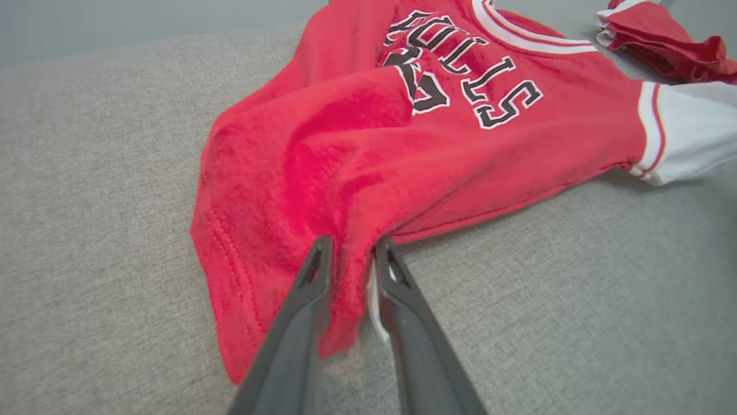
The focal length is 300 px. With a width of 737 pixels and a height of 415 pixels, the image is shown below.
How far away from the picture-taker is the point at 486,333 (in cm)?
14.3

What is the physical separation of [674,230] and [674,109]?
0.306ft

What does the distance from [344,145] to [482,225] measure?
0.318 feet

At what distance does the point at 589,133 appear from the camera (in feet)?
0.647

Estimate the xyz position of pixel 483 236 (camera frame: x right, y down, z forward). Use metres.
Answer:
(0.066, 0.016, 0.172)

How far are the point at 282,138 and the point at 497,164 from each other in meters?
0.110

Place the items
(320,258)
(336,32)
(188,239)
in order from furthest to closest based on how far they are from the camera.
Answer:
(336,32), (188,239), (320,258)

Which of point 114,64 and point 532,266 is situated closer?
point 532,266

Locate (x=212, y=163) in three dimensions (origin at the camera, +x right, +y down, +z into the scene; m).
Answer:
(-0.072, -0.021, 0.137)

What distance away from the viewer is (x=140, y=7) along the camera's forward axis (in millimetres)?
435

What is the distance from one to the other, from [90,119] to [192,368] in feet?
0.575

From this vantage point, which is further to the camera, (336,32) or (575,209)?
(336,32)

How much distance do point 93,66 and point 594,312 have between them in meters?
0.379

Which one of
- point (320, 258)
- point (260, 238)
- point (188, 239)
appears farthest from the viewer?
point (188, 239)

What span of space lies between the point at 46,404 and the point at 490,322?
187mm

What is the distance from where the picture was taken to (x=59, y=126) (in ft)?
0.573

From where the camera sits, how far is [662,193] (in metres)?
0.232

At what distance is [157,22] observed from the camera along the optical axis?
45.8 centimetres

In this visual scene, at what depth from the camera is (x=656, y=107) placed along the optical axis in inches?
9.03

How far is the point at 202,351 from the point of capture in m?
0.117

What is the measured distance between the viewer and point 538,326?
150 millimetres

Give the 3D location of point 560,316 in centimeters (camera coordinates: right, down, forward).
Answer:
(10.1, 5.7, 15.5)

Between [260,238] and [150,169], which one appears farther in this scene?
[150,169]
